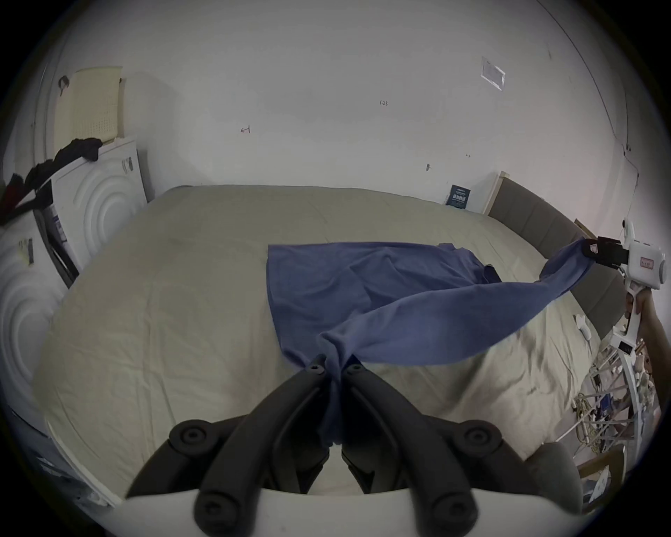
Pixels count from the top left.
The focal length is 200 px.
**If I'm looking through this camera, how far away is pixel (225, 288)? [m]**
0.345 metres

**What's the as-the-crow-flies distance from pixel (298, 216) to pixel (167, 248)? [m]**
0.402 metres

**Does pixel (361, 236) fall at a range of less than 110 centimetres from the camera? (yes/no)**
Yes

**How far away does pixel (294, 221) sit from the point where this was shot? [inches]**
22.7 inches

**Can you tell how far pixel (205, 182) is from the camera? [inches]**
33.4 inches

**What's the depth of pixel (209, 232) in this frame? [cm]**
47.6 centimetres

